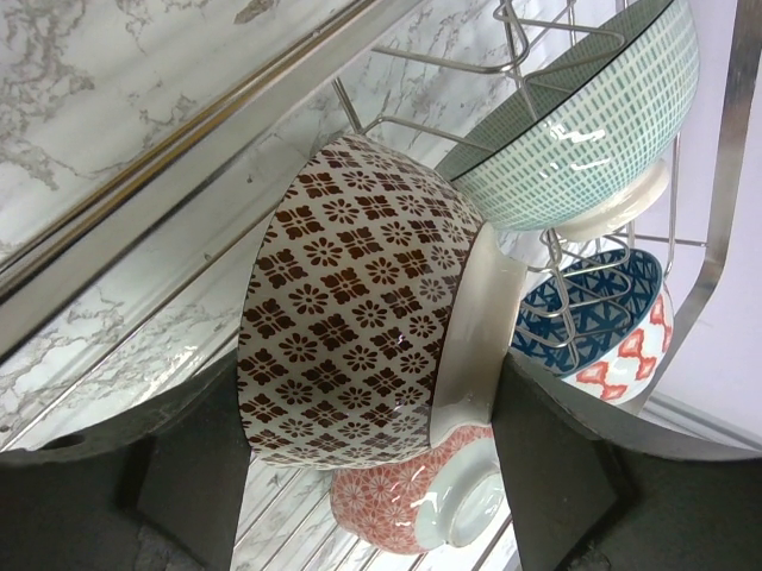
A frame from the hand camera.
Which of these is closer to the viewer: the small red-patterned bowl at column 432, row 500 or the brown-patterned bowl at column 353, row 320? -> brown-patterned bowl
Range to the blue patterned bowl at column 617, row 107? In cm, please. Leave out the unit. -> 13.7
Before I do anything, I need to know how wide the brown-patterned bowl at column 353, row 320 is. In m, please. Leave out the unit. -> 0.067
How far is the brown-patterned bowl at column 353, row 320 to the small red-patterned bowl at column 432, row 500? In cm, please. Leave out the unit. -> 17.0
